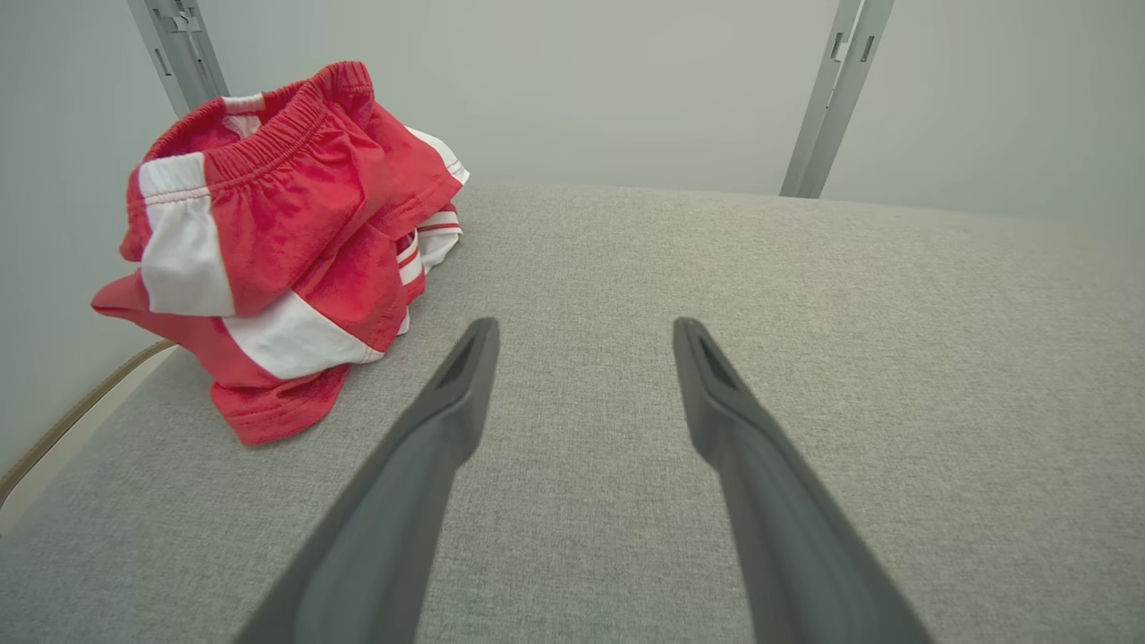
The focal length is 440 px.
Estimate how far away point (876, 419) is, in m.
0.23
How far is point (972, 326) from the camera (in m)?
0.29
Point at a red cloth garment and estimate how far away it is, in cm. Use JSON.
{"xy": [292, 213], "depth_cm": 20.8}
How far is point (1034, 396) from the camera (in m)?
0.24
